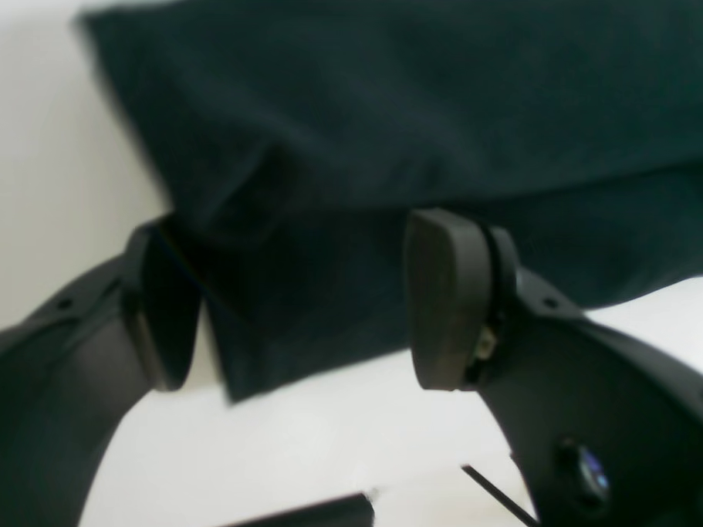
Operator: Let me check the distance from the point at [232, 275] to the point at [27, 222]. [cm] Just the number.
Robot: 6.3
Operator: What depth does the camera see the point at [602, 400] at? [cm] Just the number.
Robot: 6.7
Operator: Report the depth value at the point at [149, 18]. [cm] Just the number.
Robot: 11.8
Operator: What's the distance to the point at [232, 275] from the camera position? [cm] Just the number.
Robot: 12.0
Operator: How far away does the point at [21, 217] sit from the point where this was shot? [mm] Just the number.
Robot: 116
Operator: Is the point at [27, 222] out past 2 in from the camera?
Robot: Yes.
